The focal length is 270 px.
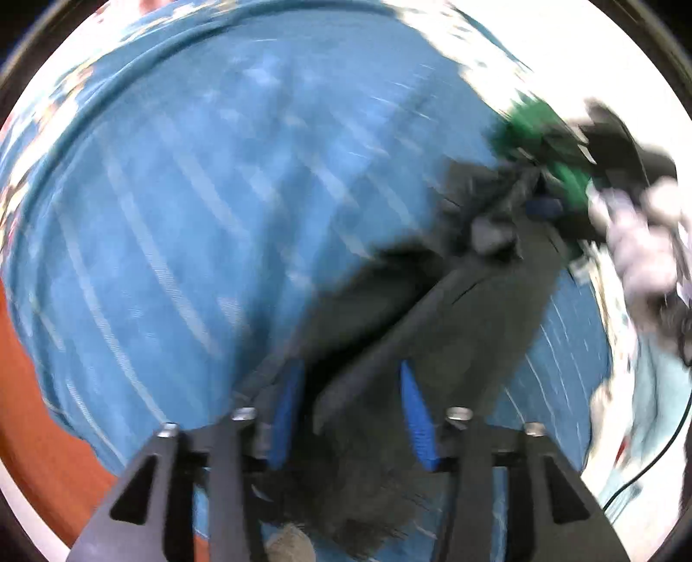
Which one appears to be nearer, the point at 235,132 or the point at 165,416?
the point at 165,416

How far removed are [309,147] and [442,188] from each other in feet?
0.516

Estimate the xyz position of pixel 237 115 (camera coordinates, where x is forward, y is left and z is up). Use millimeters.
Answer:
(209, 113, 177)

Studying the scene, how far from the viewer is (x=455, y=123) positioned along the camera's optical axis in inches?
12.96

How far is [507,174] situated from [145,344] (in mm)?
352

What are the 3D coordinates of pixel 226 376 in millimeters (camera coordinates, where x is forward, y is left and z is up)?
(172, 89, -62)

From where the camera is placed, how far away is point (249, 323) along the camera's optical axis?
186mm

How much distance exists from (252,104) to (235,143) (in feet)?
0.198

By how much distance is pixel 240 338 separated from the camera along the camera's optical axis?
0.595 ft

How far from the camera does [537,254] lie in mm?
269

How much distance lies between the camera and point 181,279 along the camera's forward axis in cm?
17.2

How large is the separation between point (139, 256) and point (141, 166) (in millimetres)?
91

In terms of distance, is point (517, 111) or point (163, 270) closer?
point (163, 270)

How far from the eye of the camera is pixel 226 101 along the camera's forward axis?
208 mm

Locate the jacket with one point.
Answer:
[433,320]

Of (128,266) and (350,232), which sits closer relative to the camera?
(128,266)

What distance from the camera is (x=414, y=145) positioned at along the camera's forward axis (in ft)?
0.917

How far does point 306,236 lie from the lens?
0.213 metres
